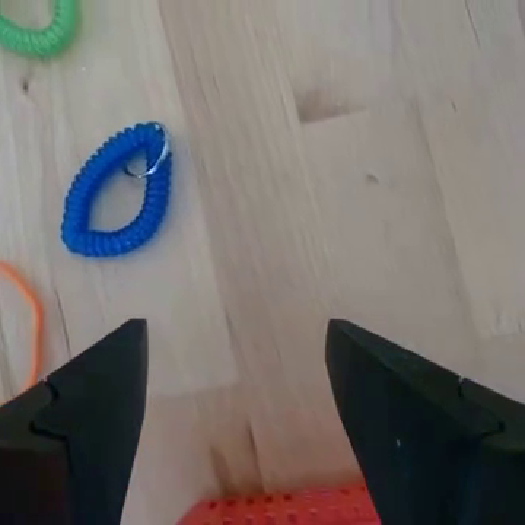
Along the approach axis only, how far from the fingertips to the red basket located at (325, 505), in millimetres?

around 27 mm

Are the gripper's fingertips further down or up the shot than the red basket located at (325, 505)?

up

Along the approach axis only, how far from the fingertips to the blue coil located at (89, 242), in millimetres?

around 87 mm

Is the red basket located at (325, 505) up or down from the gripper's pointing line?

down

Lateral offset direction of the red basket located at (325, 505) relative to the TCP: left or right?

right

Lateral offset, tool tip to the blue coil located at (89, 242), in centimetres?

left by 5.5 cm

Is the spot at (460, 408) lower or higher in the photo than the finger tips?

lower

